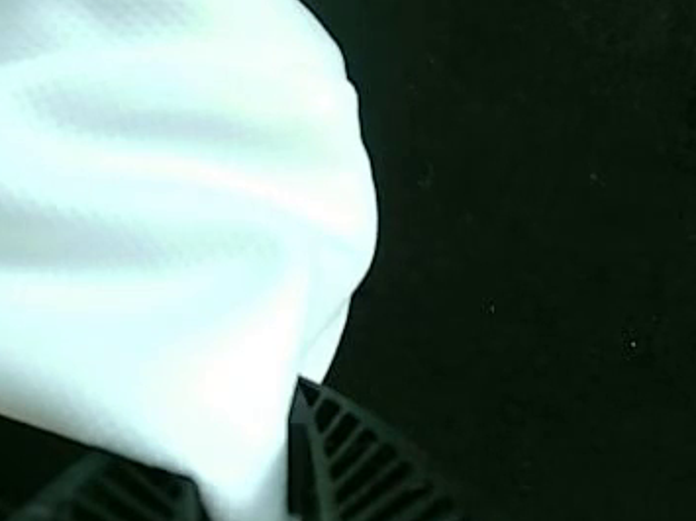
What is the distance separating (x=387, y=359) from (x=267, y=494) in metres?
0.084

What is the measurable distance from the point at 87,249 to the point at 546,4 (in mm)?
120

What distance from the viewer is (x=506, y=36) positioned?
0.193 meters

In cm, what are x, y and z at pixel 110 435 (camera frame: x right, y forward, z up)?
(-2.9, 10.9, -2.2)

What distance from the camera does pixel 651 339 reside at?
21.7 centimetres

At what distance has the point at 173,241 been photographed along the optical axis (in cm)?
12.5

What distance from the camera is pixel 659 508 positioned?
0.741 feet

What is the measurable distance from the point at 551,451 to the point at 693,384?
1.54 inches

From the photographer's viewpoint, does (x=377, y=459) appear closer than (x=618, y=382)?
Yes

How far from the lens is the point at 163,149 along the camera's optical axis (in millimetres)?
129

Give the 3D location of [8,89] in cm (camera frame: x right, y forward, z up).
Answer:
(-4.7, 12.2, 2.4)

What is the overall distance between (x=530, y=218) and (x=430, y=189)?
0.025 meters

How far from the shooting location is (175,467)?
10.9cm

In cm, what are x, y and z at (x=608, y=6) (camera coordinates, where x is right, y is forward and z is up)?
(5.7, 19.9, 5.6)

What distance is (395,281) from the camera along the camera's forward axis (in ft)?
0.645

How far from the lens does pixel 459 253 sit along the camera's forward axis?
0.200m

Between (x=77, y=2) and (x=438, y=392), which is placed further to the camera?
(x=438, y=392)

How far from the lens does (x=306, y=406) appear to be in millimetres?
121

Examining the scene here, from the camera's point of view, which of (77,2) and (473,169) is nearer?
(77,2)

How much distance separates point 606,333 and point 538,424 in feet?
0.087
